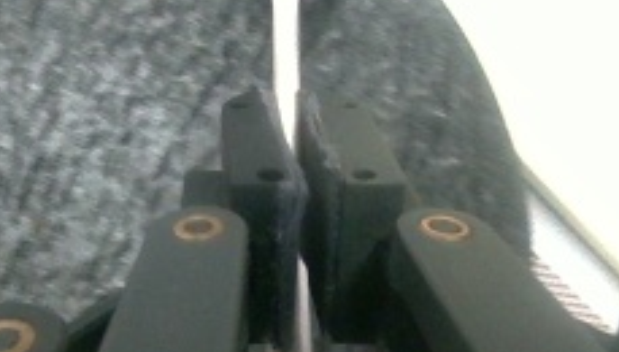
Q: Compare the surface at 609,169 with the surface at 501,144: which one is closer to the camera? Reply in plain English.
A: The surface at 501,144 is nearer.
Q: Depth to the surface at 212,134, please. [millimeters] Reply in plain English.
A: Roughly 139 mm from the viewpoint.
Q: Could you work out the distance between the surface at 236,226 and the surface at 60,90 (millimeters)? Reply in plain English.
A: Close to 79 mm.
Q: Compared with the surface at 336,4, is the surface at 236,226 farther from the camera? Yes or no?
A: No.
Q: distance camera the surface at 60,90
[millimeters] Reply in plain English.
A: Maybe 135 mm.
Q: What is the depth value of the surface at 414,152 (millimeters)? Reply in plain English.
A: Approximately 142 mm.
